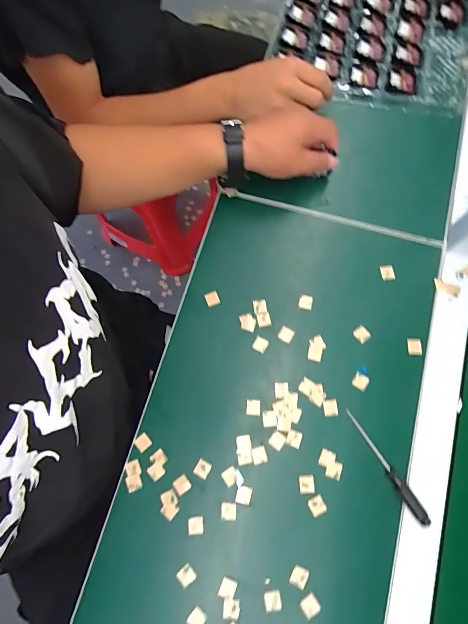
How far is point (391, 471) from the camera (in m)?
0.380
